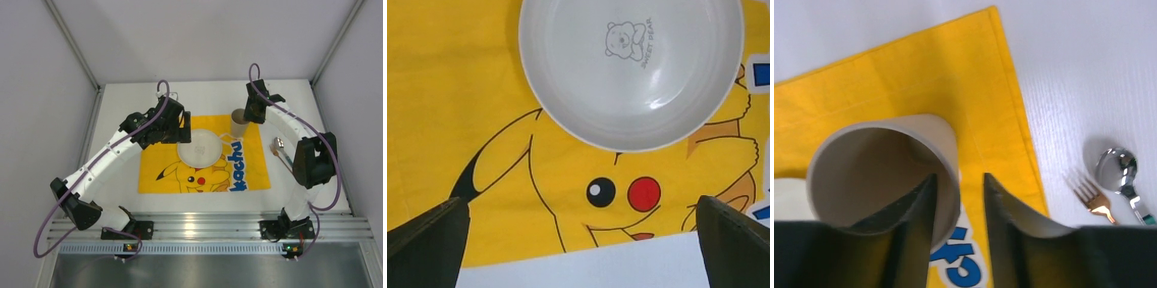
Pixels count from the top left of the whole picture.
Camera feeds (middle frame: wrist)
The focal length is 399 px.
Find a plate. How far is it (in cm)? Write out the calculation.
Location: (631, 29)
Edge pixels: (519, 33), (744, 33)
Size in the image = 744 - 519 = 225 px
Actual size ≈ 19.9 cm
Depth = focal length · actual size / size in the image = 399 · 19.9 / 225 = 35.3 cm
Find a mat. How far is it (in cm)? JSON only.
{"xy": [421, 61], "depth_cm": 35.0}
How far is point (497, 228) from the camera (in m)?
0.387
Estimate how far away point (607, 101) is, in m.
0.372
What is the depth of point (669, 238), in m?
0.412
